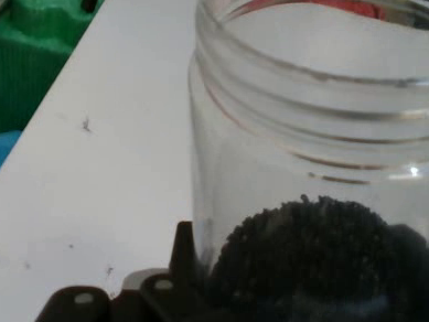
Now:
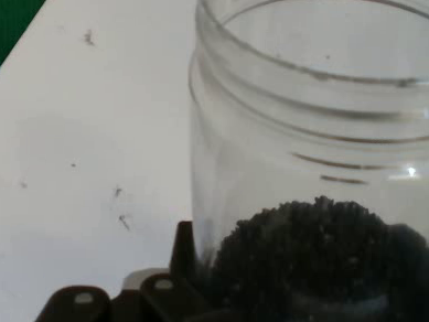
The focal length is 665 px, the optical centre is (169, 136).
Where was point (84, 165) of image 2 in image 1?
[81, 247]
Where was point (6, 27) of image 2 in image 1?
[11, 97]
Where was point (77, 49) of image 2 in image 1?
[76, 136]
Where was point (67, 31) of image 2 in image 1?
[68, 119]
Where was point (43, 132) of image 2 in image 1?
[45, 216]
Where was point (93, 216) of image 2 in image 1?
hidden
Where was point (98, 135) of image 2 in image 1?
[94, 217]
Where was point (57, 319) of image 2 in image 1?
on the gripper
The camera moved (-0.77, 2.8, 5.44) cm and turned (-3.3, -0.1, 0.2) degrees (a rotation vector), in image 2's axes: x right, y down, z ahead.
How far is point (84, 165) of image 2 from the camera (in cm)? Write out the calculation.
Same point in image 1: (81, 247)
Lens distortion: small
With the camera's turn undone = (81, 247) rotated by (3.3, 0.1, -0.2) degrees = (83, 208)
Disparity in y = 208 - 165 = 43 px
Pixels from centre = 208 - 136 = 72 px
Depth = (focal length * move down - pixels from centre * move ahead) / disparity = (665 * 2.8 - 72 * 5.44) / 43 = (1862 - 391.68) / 43 = 1470.32 / 43 = 34.2 cm
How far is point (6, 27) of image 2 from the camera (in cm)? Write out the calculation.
Same point in image 1: (11, 97)
Lens distortion: small
With the camera's turn undone = (11, 97) rotated by (3.3, 0.1, -0.2) degrees = (11, 59)
Disparity in y = 59 - 27 = 32 px
Pixels from centre = 59 - 136 = -77 px
Depth = (focal length * move down - pixels from centre * move ahead) / disparity = (665 * 2.8 - (-77) * 5.44) / 32 = (1862 - (-418.88)) / 32 = 2280.88 / 32 = 71.3 cm
